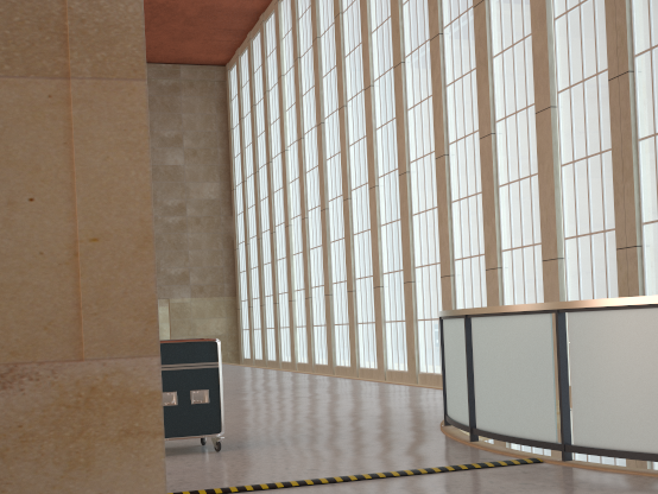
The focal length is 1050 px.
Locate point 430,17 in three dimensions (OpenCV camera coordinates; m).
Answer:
(3.02, -6.75, 31.46)

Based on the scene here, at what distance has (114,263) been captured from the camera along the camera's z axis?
7.92 meters

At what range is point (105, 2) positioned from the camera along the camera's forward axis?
8.07m

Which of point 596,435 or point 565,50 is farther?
point 565,50

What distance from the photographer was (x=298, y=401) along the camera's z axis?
23.1 m

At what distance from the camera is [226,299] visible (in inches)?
2465

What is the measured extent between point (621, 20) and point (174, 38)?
39538 mm

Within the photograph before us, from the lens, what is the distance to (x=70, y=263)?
786cm

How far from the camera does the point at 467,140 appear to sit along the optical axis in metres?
29.3

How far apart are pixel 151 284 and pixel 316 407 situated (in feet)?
44.2

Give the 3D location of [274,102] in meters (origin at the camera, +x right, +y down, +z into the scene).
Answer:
(-2.58, -6.97, 52.13)

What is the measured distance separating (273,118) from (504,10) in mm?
26531

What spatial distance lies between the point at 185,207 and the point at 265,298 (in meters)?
9.89

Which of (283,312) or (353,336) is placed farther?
(283,312)

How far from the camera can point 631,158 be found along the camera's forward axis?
20911 mm

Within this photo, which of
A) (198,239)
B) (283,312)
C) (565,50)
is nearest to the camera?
(565,50)

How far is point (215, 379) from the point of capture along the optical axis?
46.6ft

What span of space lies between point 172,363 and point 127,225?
6354 mm

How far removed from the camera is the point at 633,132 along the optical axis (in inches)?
823

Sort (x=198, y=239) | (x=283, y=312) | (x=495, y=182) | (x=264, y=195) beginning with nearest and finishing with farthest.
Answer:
(x=495, y=182)
(x=283, y=312)
(x=264, y=195)
(x=198, y=239)

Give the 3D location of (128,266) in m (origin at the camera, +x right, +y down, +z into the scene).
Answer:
(-1.48, 0.15, 7.94)

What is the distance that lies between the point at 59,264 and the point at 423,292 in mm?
25503

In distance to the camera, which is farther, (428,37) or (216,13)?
(216,13)
